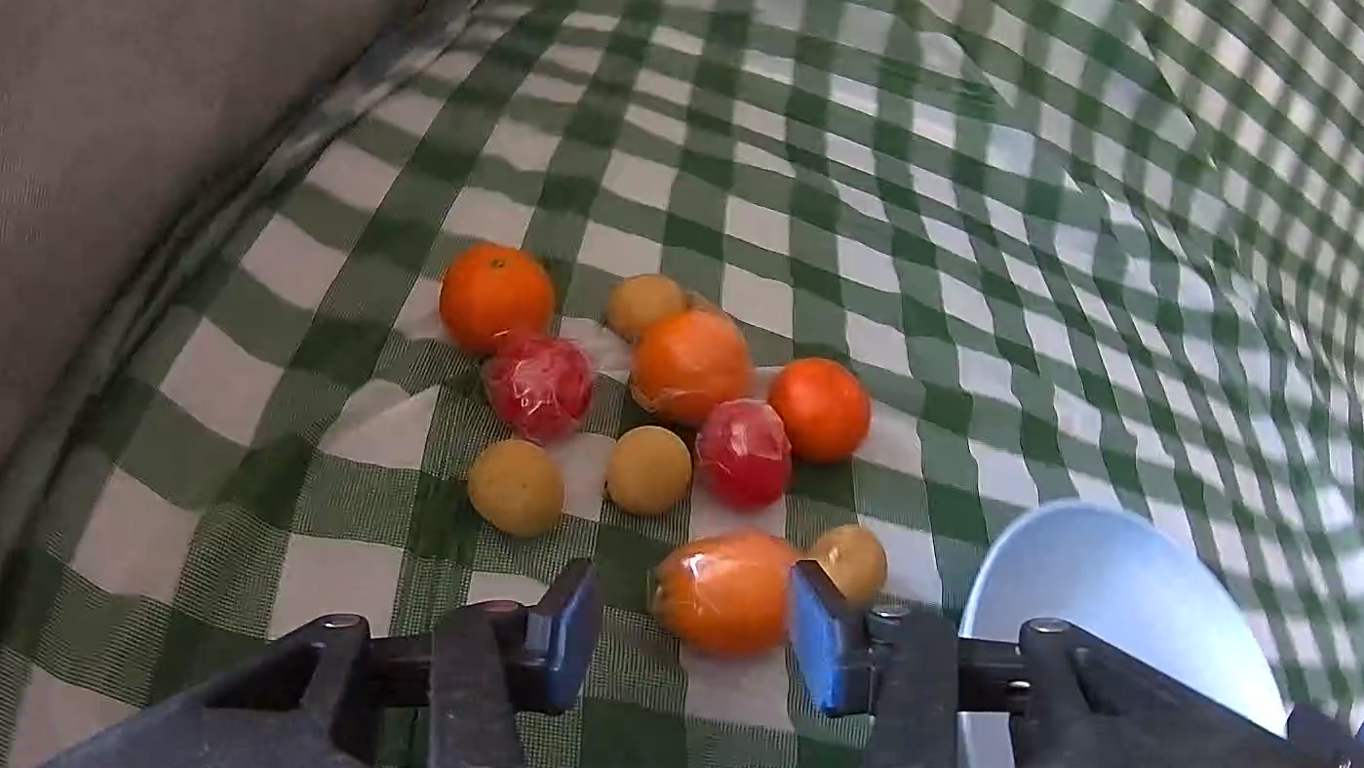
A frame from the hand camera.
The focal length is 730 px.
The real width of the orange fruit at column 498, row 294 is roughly 4 centimeters.
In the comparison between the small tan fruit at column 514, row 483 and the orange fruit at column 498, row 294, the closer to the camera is the small tan fruit.
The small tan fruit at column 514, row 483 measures 3 centimeters across.
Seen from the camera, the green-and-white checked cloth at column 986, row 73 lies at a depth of 47 centimeters.
